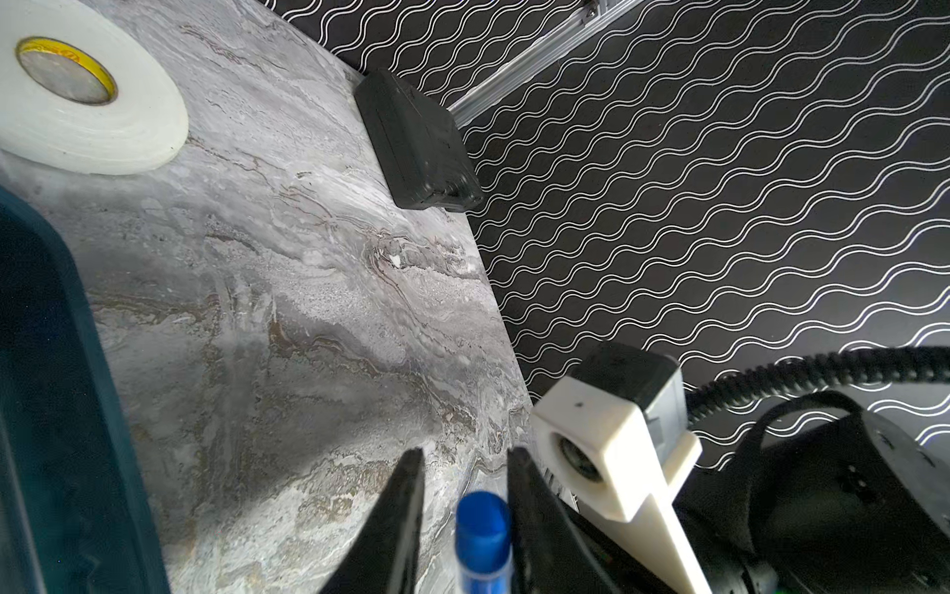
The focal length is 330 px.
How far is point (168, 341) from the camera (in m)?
0.210
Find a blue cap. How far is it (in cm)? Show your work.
Pixel: (483, 529)
Edge pixels: (456, 531), (509, 532)
Size in the image = √((509 - 456)² + (532 - 531)²) = 53 px
Real size ≈ 1.2 cm
Depth = focal length · real size / size in the image = 330 · 1.2 / 53 = 7.5 cm
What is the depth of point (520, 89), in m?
0.719
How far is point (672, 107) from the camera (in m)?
0.587
